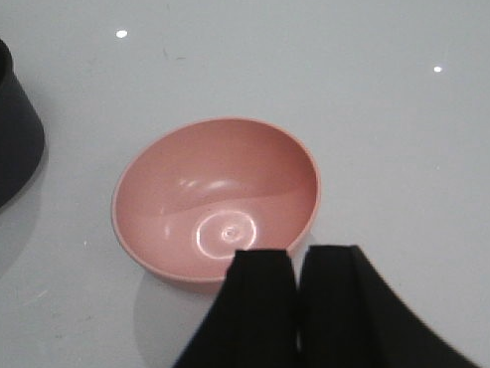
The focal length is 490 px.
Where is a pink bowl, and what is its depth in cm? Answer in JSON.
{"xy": [215, 197], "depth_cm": 36.8}
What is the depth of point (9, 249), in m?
0.36
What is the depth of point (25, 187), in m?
0.41
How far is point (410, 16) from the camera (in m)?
0.56
